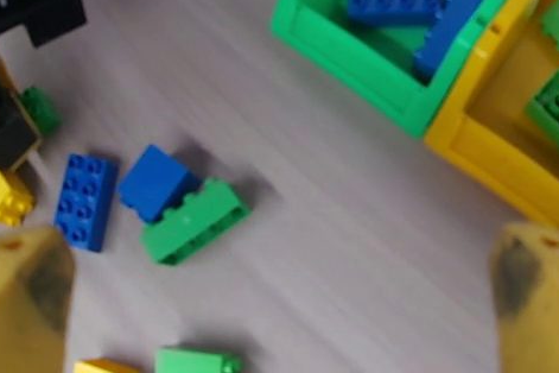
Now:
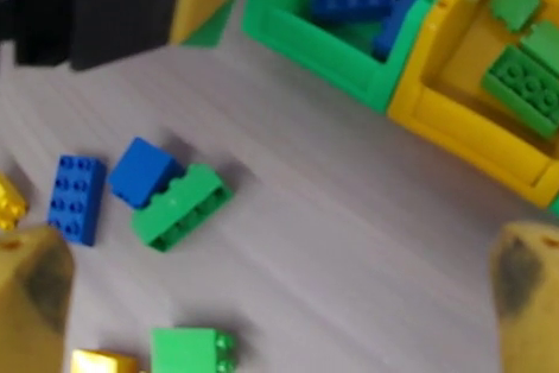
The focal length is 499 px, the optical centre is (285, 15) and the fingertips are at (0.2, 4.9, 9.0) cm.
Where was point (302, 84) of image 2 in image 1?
[333, 95]
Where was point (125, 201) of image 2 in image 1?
[136, 213]
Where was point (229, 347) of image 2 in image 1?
[236, 370]
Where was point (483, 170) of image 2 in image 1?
[519, 210]
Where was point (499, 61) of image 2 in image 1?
[546, 87]
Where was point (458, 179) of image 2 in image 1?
[492, 215]
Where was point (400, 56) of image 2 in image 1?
[444, 82]
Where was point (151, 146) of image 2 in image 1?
[166, 156]
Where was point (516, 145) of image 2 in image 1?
[557, 188]
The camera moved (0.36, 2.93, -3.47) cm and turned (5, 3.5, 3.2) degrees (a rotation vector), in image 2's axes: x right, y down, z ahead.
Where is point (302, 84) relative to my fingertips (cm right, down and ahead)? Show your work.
In image 1: (333, 95)
Lens distortion: small
Without the rotation = (333, 95) rotated by (-5, -3.5, -3.2) degrees = (309, 138)
Shift in y = 138 - 84 = 54 px
Pixels from centre = 138 - 15 = 123 px
Depth = (focal length · move down - pixels from centre · move ahead) / shift = (499 · 2.93 - 123 · (-3.47)) / 54 = (1462.07 - (-426.81)) / 54 = 1888.88 / 54 = 35.0 cm
Right of the camera = (x - centre x) · depth / focal length = (302 - 285) · 35.0 / 499 = 1.2 cm
Down from the camera = (y - centre y) · depth / focal length = (84 - 15) · 35.0 / 499 = 4.8 cm
Offset = (right, down, depth) - fingertips = (1.2, 4.8, 35.0) - (0.2, 4.9, 9.0) = (1.0, -0.1, 26.0) cm
Between the fingers? no
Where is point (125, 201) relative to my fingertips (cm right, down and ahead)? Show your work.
In image 1: (136, 213)
Lens distortion: small
Without the rotation = (136, 213) rotated by (-5, -3.5, -3.2) degrees = (109, 280)
Shift in y = 280 - 201 = 79 px
Pixels from centre = 280 - 15 = 265 px
Depth = (focal length · move down - pixels from centre · move ahead) / shift = (499 · 2.93 - 265 · (-3.47)) / 79 = (1462.07 - (-919.55)) / 79 = 2381.62 / 79 = 30.1 cm
Right of the camera ≈ -10.7 cm
Down from the camera ≈ 12.3 cm
Offset = (right, down, depth) - fingertips = (-10.7, 12.3, 30.1) - (0.2, 4.9, 9.0) = (-10.9, 7.4, 21.1) cm
Between the fingers? no
